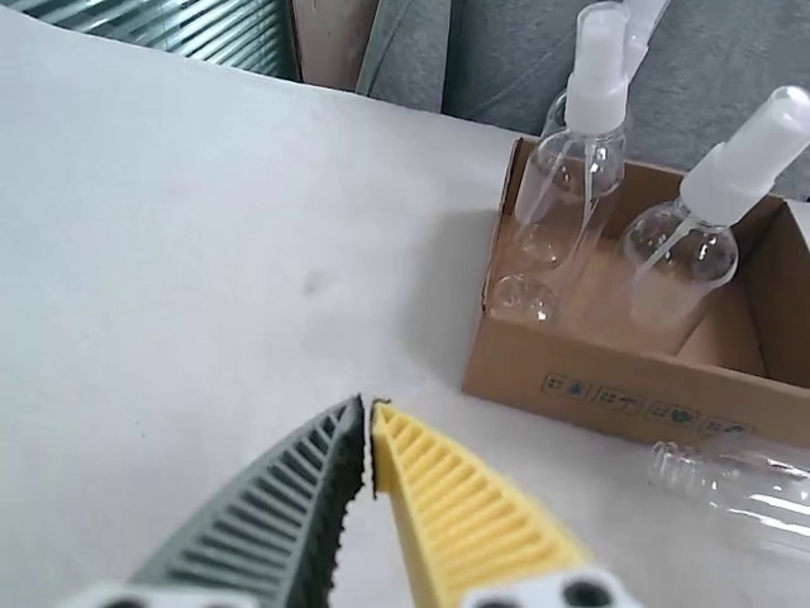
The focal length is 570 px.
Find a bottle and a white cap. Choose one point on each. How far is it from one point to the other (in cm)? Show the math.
Bottle: at (575, 167), depth ≈ 23.5 cm
White cap: at (729, 180), depth ≈ 18.3 cm
Difference across the image ≈ 3.8 cm
Depth difference = 23.5 - 18.3 = 5.2 cm
Distance = √(difference across the image² + depth difference²) = √(3.8² + 5.2²) = 6.4 cm
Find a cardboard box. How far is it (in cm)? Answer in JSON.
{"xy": [738, 376], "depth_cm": 21.4}
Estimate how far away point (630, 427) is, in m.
0.25
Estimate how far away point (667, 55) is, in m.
0.39
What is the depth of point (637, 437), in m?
0.25
